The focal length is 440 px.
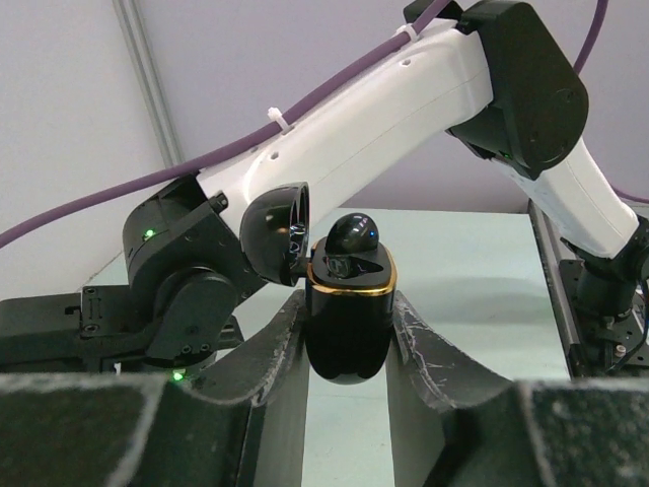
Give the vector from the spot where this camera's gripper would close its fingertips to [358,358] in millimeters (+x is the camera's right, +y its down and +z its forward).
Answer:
(-1, 10, -40)

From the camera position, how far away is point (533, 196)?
36.6 cm

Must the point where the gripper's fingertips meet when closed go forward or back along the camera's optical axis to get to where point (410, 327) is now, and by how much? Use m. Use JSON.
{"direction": "back", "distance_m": 0.043}

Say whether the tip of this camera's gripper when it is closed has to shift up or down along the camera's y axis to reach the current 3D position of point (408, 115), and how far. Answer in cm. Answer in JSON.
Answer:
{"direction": "up", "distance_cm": 9.5}

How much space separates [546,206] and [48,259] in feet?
2.224

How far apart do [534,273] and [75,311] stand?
0.577 m

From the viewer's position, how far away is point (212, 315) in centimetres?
23.9

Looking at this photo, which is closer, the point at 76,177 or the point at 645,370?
the point at 645,370

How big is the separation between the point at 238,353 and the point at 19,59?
72.4 centimetres

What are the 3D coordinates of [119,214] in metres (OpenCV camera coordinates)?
(-0.365, -0.052, 0.807)

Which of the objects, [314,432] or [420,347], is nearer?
[420,347]

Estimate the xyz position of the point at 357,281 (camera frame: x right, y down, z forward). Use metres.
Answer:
(0.008, 0.009, 0.103)

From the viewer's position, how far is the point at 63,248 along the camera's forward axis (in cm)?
69.8

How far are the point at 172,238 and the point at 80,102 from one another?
0.626 m

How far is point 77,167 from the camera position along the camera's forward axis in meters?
0.722

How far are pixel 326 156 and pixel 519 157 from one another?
13.8 cm

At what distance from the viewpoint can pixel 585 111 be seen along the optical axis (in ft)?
0.930

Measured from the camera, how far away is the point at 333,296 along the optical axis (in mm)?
101

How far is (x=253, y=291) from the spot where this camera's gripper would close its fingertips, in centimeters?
11.5

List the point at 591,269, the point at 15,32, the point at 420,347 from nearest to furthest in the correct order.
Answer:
the point at 420,347
the point at 591,269
the point at 15,32

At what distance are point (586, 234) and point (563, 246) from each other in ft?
0.944

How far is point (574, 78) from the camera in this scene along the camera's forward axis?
26.8 centimetres

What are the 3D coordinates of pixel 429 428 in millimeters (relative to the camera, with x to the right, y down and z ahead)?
(15, 26, 60)

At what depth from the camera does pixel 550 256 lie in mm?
644

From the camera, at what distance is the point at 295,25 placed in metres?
0.748

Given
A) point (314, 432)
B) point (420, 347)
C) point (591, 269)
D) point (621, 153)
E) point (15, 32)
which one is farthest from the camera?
point (621, 153)

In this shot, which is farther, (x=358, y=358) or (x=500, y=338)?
(x=500, y=338)
